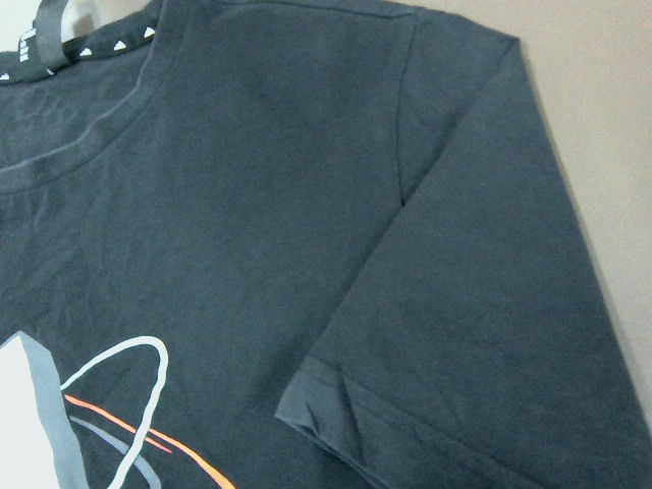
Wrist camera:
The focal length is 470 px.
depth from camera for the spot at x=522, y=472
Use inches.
6.2 inches
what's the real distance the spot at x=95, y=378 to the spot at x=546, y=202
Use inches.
8.2 inches
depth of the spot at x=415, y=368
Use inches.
6.8 inches
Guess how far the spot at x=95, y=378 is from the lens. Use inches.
8.3 inches
